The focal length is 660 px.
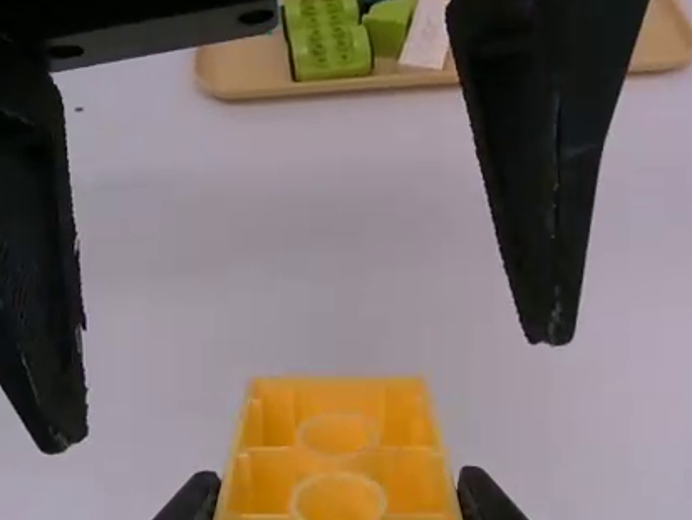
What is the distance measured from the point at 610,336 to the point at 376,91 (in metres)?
0.241

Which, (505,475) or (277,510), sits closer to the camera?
(277,510)

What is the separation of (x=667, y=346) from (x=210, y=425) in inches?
9.81

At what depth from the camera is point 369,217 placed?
41.8 centimetres

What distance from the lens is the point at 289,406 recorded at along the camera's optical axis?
11.3 cm

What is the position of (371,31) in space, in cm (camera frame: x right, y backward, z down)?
(1.8, -48.5, -16.8)

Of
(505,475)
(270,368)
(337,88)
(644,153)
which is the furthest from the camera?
(337,88)

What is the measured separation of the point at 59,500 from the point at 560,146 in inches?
12.22

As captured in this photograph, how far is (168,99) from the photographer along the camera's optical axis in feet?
1.606

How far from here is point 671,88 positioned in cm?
47.9

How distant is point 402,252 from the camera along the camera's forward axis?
1.315 ft

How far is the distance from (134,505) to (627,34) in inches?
12.01

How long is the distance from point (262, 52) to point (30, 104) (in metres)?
0.410

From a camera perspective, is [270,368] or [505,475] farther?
[270,368]

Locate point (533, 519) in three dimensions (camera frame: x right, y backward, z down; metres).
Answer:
(0.088, -0.307, 0.122)

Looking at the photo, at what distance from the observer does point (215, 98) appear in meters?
0.489

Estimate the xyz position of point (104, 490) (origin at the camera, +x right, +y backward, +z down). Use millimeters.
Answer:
(-119, -321, 114)

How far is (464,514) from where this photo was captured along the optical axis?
0.082 metres

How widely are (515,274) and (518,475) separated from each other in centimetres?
22.5

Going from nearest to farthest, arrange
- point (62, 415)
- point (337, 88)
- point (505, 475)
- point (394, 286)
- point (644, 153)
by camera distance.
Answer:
point (62, 415), point (505, 475), point (394, 286), point (644, 153), point (337, 88)

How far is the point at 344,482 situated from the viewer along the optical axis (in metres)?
0.091

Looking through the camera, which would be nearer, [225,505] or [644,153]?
[225,505]

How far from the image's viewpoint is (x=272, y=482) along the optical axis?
9.6 cm
